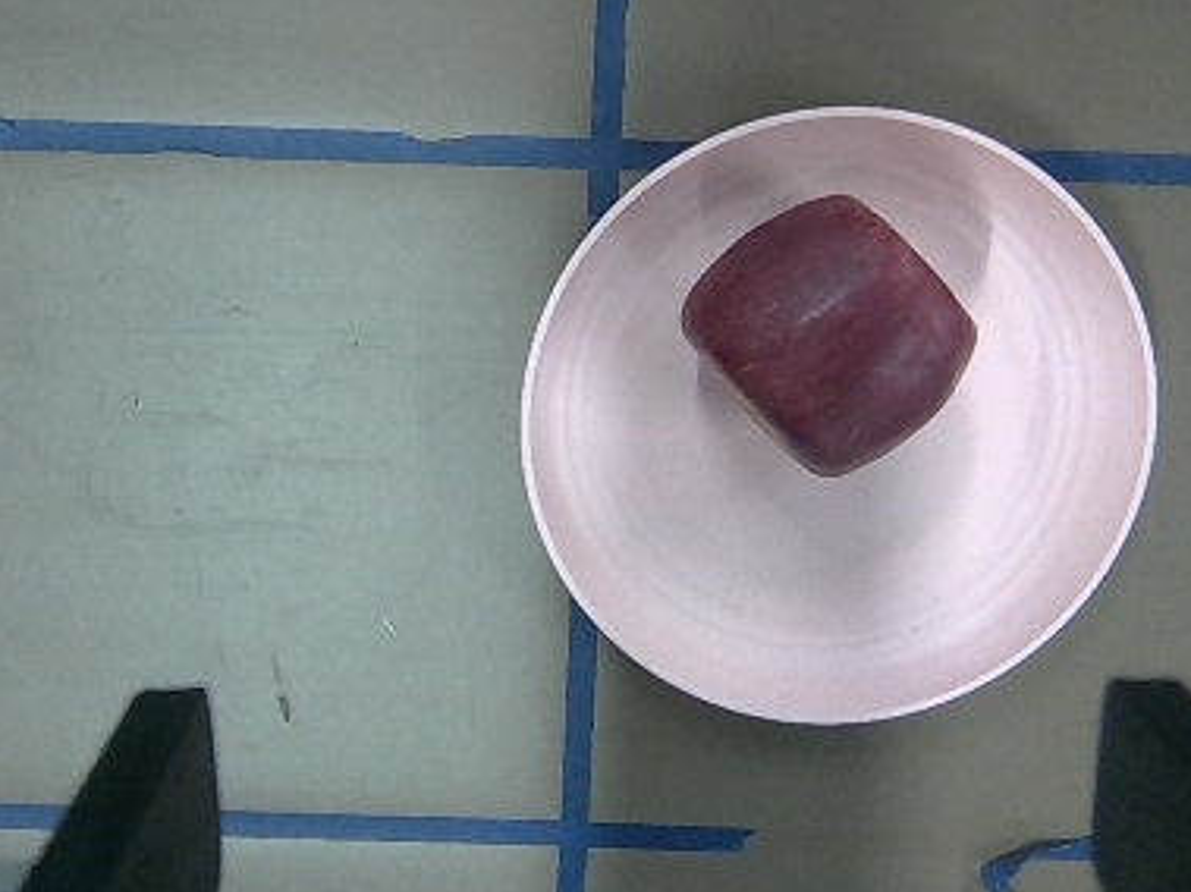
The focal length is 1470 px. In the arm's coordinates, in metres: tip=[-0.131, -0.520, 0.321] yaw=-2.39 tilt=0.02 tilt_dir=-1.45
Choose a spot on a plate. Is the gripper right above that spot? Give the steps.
Plate: at (837, 588)
Where the gripper would land: (595, 305)
Error right in the image ~ 0.080 m
Error up in the image ~ -0.099 m
Image right, in the arm's axes = (cos(yaw), sin(yaw)) = (cos(-2.39), sin(-2.39)) = (-0.731, -0.683)
Image up, in the arm's axes = (-sin(yaw), cos(yaw)) = (0.683, -0.731)
Move = error right * image right + error up * image up = 0.080 * (-0.731, -0.683) + (-0.099) * (0.683, -0.731) = (-0.126, 0.018) m
Goal = tip + move = (-0.131, -0.520) + (-0.126, 0.018) = (-0.257, -0.502) m
Length of the move = sqrt((-0.126)**2 + 0.018**2) = 0.127 m
Lined up (within 0.02 m)? 0.127 >= 0.02, so no
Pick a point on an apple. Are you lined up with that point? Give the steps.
Apple: at (828, 334)
Where the gripper would land: (595, 305)
Error right in the image ~ 0.062 m
Error up in the image ~ -0.001 m
Image right, in the arm's axes = (cos(yaw), sin(yaw)) = (cos(-2.39), sin(-2.39)) = (-0.731, -0.683)
Image up, in the arm's axes = (-sin(yaw), cos(yaw)) = (0.683, -0.731)
Move = error right * image right + error up * image up = 0.062 * (-0.731, -0.683) + (-0.001) * (0.683, -0.731) = (-0.046, -0.042) m
Goal = tip + move = (-0.131, -0.520) + (-0.046, -0.042) = (-0.177, -0.562) m
Length of the move = sqrt((-0.046)**2 + (-0.042)**2) = 0.062 m
Lined up (within 0.02 m)? 0.062 >= 0.02, so no
